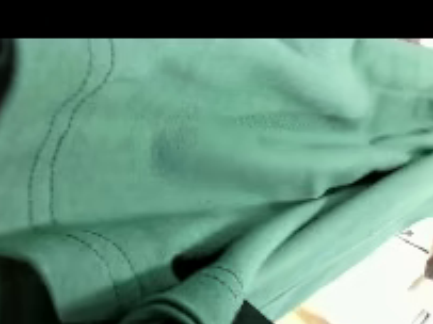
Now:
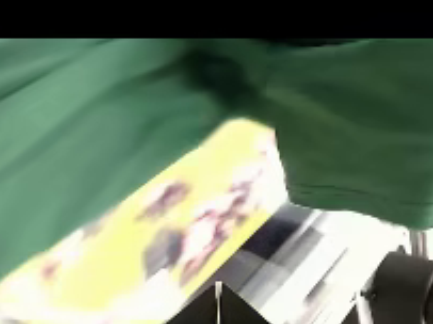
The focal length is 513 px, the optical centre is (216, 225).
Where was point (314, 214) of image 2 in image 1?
out of view
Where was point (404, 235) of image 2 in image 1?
out of view
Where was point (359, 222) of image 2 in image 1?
out of view
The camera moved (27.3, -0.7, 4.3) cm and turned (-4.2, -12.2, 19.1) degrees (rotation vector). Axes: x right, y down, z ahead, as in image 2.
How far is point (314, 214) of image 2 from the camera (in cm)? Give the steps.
Match in image 1: out of view, so can't triangulate
Estimated depth ≈ 57.1 cm
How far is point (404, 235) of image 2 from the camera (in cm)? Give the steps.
Match in image 1: out of view, so can't triangulate
Estimated depth ≈ 72.2 cm
